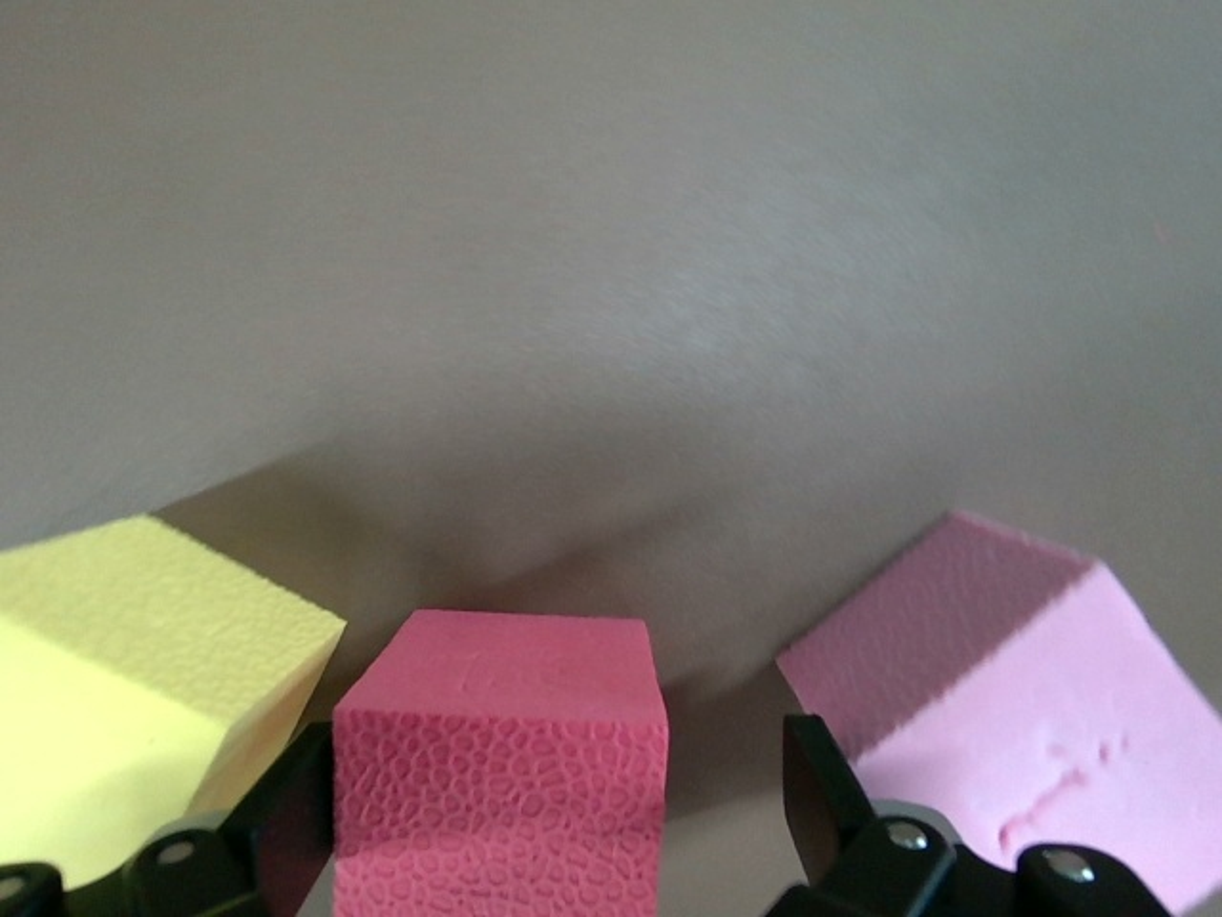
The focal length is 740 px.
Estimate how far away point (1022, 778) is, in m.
0.123
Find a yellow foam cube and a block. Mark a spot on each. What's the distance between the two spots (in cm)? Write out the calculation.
Yellow foam cube: at (159, 667), depth: about 13.9 cm
Block: at (503, 740), depth: about 12.4 cm
Offset across the image: about 6.8 cm
Depth offset = 13.9 - 12.4 = 1.5 cm
Straight-line distance = sqrt(offset across the image^2 + depth offset^2) = sqrt(6.8^2 + 1.5^2) = 7.0 cm
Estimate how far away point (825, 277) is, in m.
0.178
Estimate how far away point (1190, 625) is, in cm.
18.7
